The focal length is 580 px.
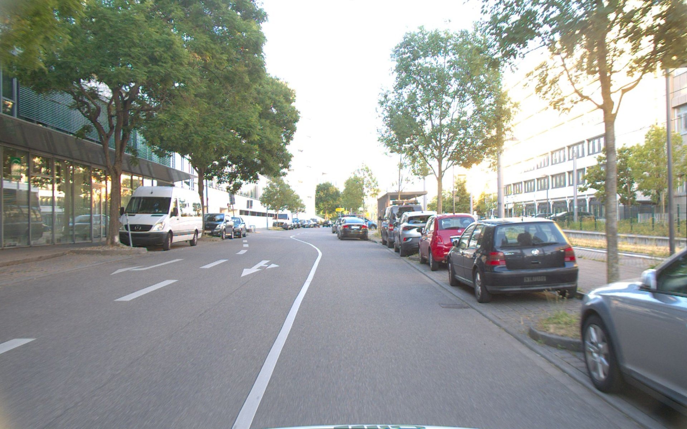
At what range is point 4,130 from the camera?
18.5 meters

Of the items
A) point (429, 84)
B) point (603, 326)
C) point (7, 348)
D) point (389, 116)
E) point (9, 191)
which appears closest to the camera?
point (603, 326)

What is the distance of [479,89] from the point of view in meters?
18.4

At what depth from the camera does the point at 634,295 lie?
15.2 ft

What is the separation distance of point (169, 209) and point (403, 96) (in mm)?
10793

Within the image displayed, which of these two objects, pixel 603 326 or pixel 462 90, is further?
pixel 462 90

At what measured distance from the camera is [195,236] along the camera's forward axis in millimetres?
27393

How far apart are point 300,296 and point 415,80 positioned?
11132mm

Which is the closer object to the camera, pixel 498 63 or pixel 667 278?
pixel 667 278

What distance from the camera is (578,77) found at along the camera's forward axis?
840cm

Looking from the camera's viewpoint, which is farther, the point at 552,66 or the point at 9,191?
the point at 9,191

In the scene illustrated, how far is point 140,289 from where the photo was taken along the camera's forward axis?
1127 cm

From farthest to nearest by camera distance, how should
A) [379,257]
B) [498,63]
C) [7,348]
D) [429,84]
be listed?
1. [379,257]
2. [429,84]
3. [498,63]
4. [7,348]

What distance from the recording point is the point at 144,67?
15276 mm

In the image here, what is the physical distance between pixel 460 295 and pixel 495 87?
9295 mm

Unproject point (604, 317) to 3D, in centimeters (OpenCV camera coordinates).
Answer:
(225, 90, 510)

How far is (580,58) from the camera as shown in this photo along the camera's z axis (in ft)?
23.7

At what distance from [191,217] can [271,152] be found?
10.0 m

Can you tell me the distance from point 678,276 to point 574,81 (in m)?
4.80

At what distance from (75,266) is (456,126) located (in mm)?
11803

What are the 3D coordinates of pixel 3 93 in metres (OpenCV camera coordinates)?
(-12.17, -3.94, 20.31)

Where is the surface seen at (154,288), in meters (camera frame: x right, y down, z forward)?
(-3.83, 1.46, 11.35)

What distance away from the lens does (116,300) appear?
9.97m
